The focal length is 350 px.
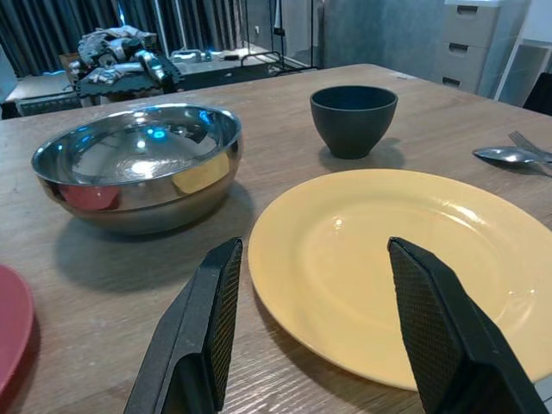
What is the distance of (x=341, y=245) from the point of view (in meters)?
0.263

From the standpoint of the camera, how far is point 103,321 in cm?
22.2

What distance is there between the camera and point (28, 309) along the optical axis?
22.0cm

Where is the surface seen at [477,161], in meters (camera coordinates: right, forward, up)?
(0.214, 0.376, 0.044)

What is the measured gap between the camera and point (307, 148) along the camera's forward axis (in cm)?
42.8

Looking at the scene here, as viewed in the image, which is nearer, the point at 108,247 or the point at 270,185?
the point at 108,247

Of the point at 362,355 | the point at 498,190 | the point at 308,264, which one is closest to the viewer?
the point at 362,355

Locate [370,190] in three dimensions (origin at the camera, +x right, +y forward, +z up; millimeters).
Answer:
(83, 312, 11)

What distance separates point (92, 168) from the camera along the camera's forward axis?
32.6 cm

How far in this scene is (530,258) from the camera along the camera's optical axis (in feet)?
0.755

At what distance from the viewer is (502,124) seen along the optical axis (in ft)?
1.543

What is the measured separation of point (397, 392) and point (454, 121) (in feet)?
1.379

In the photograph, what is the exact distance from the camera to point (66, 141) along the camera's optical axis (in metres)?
0.320

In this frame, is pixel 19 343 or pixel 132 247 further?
pixel 132 247

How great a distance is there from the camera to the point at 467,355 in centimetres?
6.6

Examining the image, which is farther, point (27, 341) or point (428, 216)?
point (428, 216)

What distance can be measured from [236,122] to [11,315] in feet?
0.741

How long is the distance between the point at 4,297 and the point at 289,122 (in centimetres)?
39.1

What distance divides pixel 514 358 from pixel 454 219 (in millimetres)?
231

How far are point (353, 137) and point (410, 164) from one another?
0.068 m

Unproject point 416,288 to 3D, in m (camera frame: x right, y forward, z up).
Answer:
(0.035, 0.088, -0.021)

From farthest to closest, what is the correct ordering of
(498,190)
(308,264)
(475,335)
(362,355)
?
1. (498,190)
2. (308,264)
3. (362,355)
4. (475,335)

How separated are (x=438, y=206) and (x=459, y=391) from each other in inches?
9.58
